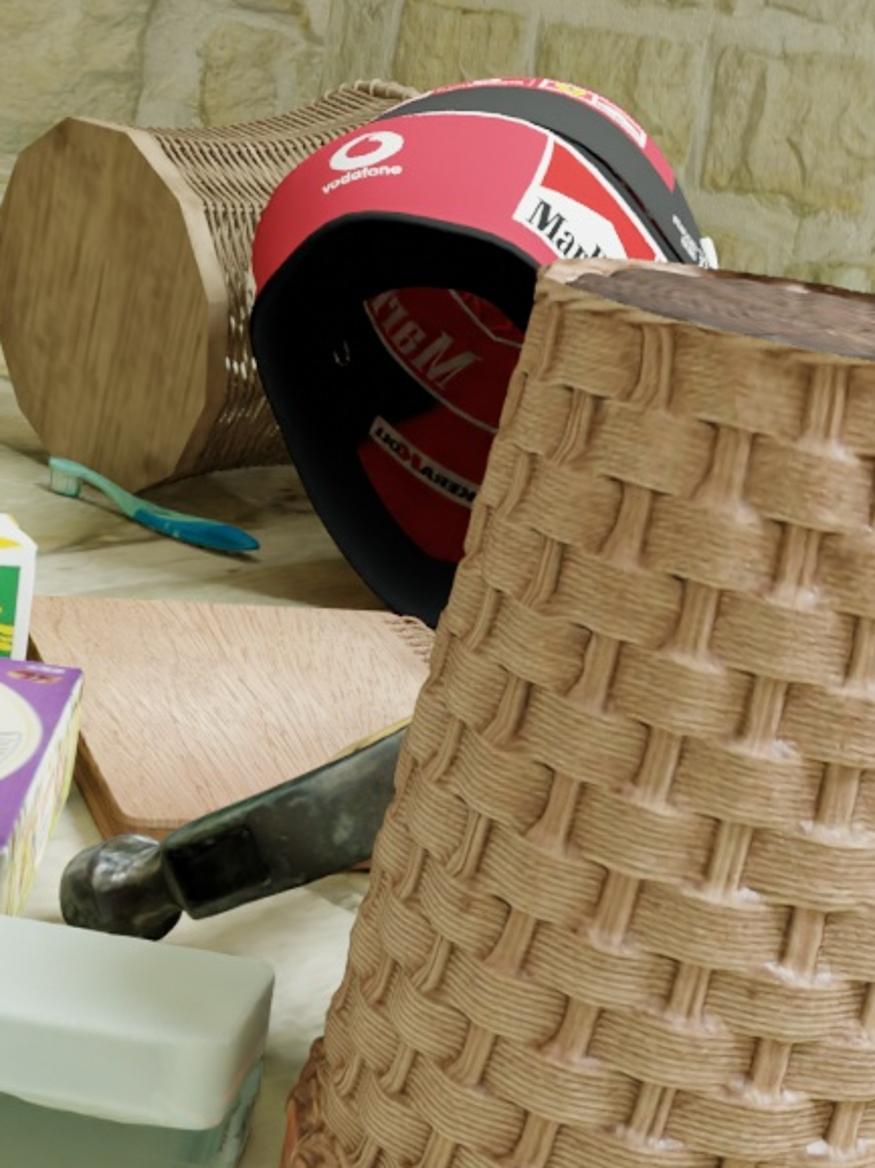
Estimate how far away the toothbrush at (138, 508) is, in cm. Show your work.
Edge pixels: (48, 467), (258, 550)
Real size parallel to the image plane ≈ 11.1 cm
Size in the image = √((258 − 48)² + (550 − 467)²) = 226 px
Focal length ≈ 1850 px
Distance = focal length × real size / size in the image = 1850 × 11.1 / 226 = 90.9 cm
